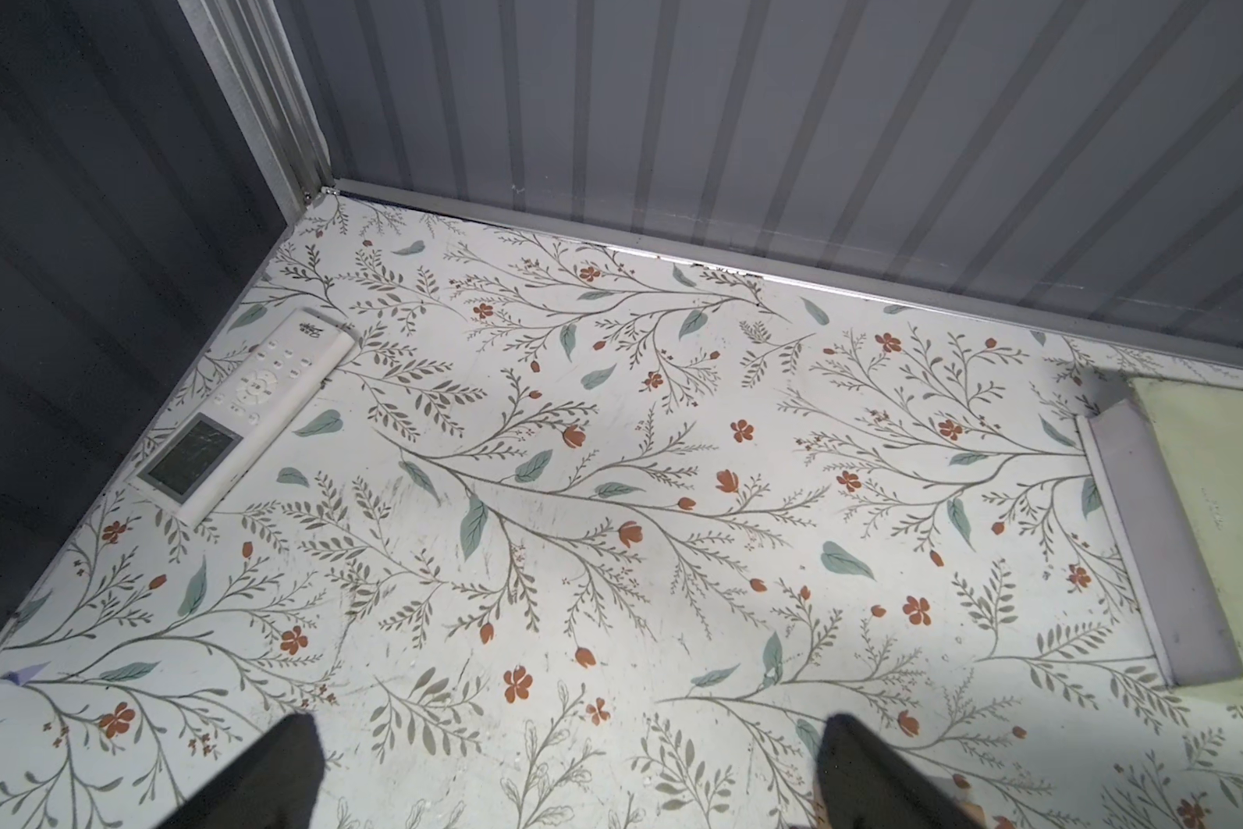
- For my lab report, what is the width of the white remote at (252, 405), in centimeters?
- About 5.3 cm across.
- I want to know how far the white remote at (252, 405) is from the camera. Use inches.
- 13.7 in or so.
